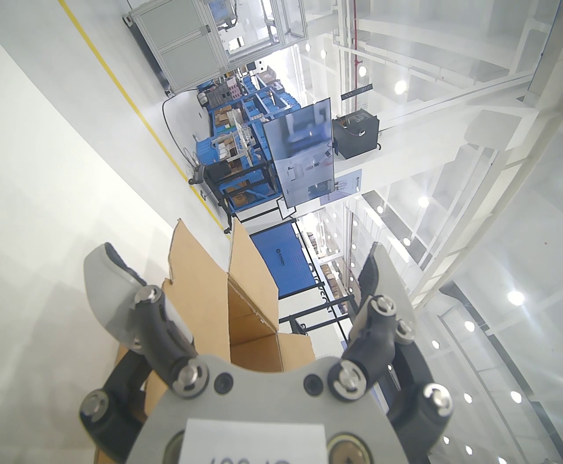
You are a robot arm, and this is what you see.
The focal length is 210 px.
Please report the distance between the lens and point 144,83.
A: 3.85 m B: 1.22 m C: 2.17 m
C
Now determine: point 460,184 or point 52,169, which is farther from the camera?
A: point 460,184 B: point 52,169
A
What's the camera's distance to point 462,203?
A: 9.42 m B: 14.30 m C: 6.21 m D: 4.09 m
D
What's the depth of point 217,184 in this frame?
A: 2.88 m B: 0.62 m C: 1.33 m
A
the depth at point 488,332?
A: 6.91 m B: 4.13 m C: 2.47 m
B
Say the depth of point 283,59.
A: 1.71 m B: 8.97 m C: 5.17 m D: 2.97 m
C
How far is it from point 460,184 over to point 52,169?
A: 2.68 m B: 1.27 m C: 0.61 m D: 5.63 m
D
